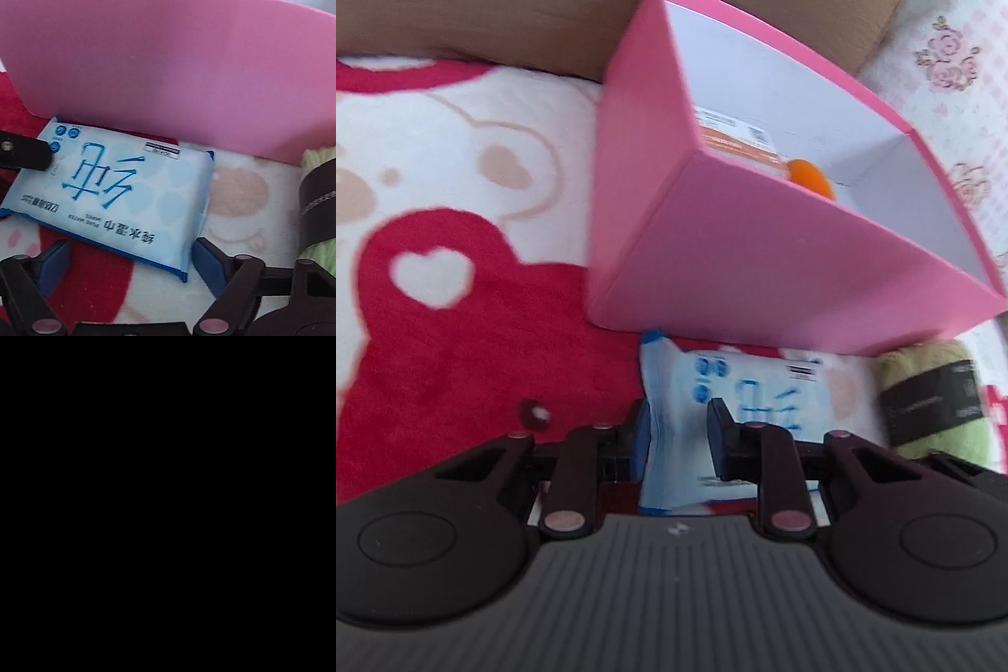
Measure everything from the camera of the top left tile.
From the lens, the spot at (24, 39) is about 14.0 centimeters away.
In camera coordinates, the spot at (313, 41) has a depth of 10.7 centimeters.
Of the spot at (197, 49) and the spot at (21, 215), the one sitting further away is the spot at (21, 215).
The estimated distance from the pink box seen at (208, 78) to the spot at (197, 49) is 1.9 centimeters.
The range from the camera to the pink box seen at (208, 78) is 14.3 centimeters.
The range offset of the spot at (223, 240) beyond the spot at (293, 74) is 3.3 centimeters.
Taking depth into account, the spot at (24, 39) and the spot at (21, 215) are 10.9 centimeters apart.
